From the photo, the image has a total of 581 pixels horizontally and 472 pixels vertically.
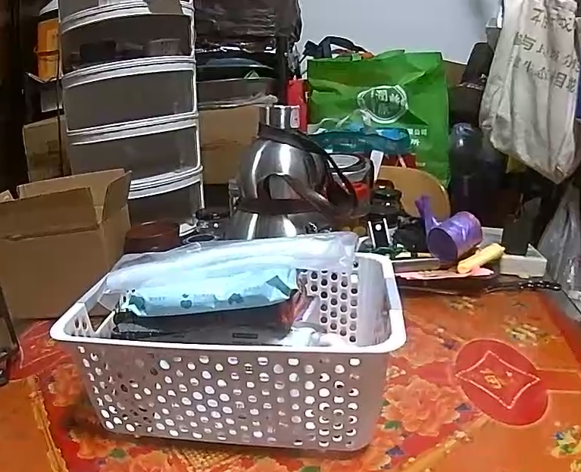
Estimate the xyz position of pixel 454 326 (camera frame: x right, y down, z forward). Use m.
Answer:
(0.226, 0.118, 0.602)

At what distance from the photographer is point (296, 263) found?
1.326 feet

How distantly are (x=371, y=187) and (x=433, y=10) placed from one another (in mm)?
988

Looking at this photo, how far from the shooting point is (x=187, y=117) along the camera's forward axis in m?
0.774

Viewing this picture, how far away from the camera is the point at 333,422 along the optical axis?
14.01 inches

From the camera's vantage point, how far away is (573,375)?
480 millimetres

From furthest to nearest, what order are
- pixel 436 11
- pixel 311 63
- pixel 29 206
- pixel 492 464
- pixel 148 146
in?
1. pixel 436 11
2. pixel 311 63
3. pixel 148 146
4. pixel 29 206
5. pixel 492 464

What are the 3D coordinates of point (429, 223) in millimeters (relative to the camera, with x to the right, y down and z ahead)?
(236, -28, 775)

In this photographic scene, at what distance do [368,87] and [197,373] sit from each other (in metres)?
1.035

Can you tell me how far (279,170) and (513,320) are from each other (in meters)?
0.395

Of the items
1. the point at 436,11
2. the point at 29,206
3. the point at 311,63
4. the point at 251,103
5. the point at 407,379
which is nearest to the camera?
the point at 407,379

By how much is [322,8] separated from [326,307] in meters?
1.251

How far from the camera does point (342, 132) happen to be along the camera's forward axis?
47.48 inches

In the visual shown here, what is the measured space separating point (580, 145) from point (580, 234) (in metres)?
0.195

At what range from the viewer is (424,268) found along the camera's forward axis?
719 millimetres

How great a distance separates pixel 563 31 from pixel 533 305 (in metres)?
0.543

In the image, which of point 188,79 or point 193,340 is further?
point 188,79

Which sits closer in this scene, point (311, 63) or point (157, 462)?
point (157, 462)

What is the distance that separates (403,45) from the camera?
1.449m

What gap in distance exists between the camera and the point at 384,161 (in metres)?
1.225

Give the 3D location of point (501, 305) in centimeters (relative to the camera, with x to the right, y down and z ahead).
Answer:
(32.4, 9.6, 66.0)

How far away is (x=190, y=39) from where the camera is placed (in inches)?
29.87

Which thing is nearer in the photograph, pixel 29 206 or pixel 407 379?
pixel 407 379
